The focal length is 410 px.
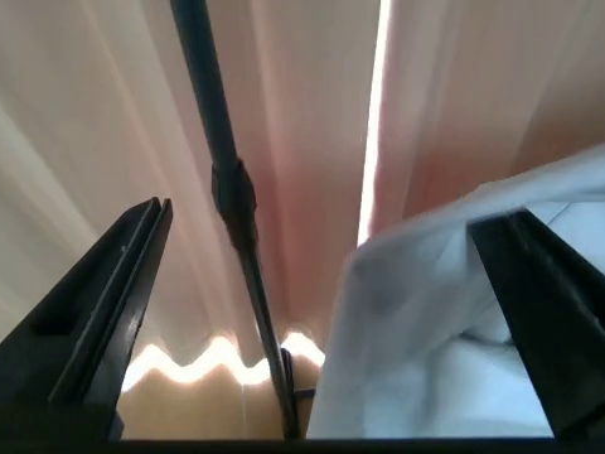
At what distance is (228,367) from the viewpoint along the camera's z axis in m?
1.048

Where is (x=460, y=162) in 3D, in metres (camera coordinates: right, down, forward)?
(0.211, -0.087, 0.552)

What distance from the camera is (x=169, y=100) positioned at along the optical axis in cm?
42.7

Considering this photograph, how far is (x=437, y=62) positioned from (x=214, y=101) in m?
0.266

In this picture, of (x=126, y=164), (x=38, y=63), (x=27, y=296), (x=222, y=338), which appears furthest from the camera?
(x=222, y=338)

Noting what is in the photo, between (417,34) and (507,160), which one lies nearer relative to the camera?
(417,34)

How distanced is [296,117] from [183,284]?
0.448 m

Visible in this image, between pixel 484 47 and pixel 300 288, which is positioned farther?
pixel 300 288

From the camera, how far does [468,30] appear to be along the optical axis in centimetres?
39.3

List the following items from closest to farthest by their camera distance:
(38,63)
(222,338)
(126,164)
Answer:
(38,63) < (126,164) < (222,338)

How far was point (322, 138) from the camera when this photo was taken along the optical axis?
20.26 inches

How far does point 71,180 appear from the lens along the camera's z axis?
48.8 centimetres

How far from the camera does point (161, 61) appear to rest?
0.390m

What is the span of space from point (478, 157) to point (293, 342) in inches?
26.54

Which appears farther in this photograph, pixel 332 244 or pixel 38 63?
pixel 332 244

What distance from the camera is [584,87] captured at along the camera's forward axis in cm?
46.3

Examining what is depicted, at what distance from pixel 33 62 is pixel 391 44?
0.341 m

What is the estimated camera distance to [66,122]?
0.427 meters

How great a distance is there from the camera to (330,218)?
0.652m

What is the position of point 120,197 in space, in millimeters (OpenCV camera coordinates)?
(-245, -40, 537)

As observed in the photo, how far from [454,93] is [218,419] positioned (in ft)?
2.924

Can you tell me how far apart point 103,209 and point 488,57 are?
0.498 m

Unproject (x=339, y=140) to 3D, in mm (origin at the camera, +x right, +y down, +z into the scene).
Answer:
(46, -109, 513)
